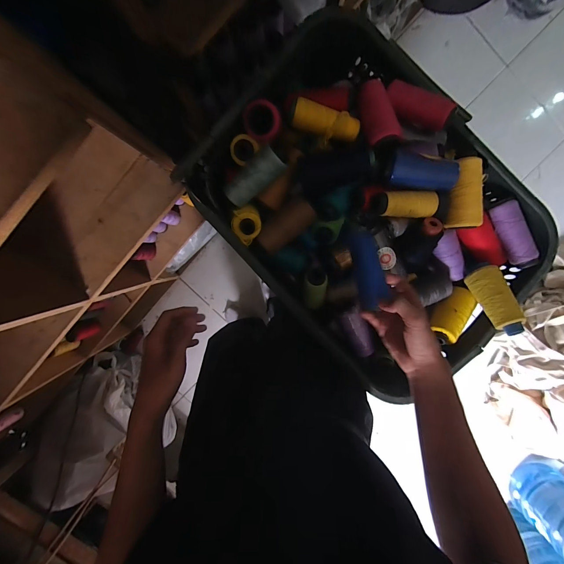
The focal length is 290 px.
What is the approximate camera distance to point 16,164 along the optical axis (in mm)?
286

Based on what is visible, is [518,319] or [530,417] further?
[530,417]

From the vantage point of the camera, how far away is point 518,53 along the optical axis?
3.904 feet

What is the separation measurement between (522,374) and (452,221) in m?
1.08

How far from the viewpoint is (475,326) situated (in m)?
0.49

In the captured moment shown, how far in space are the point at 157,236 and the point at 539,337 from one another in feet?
4.69

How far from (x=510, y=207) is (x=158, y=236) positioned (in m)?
0.87

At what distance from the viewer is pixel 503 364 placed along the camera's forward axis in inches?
50.67

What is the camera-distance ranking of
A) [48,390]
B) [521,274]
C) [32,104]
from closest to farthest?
[32,104]
[521,274]
[48,390]

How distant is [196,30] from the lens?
1.025ft

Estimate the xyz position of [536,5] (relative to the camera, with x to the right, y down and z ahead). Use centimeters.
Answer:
(91.2, -98.7, 104.0)

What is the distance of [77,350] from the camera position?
916 mm

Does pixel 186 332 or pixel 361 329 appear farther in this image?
pixel 361 329

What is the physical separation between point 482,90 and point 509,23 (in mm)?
253

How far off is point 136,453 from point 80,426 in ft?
3.06

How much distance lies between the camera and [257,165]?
427mm

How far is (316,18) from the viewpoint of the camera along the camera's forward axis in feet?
1.39

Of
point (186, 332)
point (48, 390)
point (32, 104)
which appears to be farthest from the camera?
point (48, 390)

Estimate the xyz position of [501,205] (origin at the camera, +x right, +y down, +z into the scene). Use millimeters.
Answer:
(365, -127, 483)

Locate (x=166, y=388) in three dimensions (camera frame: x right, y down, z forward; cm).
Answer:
(-13.6, 12.6, 34.3)

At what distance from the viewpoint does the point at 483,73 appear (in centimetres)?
115.8

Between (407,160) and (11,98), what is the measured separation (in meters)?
0.48

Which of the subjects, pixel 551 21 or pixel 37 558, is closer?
pixel 37 558
